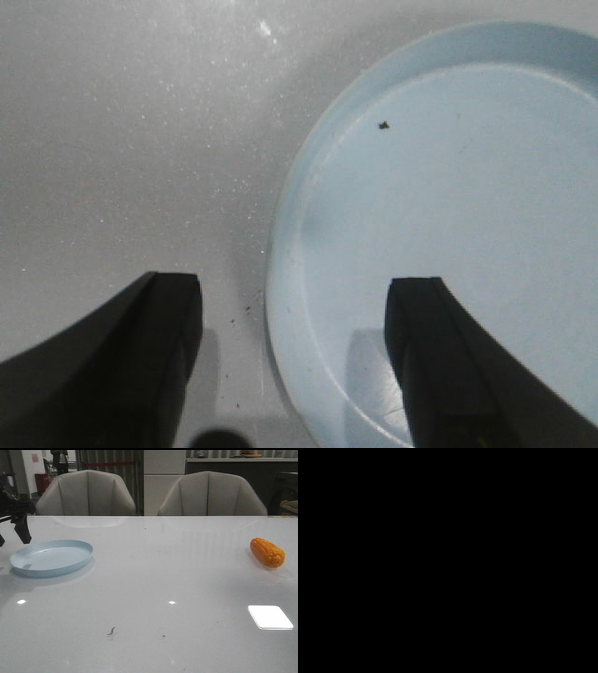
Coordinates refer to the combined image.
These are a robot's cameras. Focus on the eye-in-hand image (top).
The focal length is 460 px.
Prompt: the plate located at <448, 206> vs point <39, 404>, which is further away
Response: plate located at <448, 206>

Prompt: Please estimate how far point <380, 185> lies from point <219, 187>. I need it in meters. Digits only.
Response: 0.063

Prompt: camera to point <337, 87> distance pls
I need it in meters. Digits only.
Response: 0.182

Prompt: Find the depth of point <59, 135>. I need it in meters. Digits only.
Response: 0.170

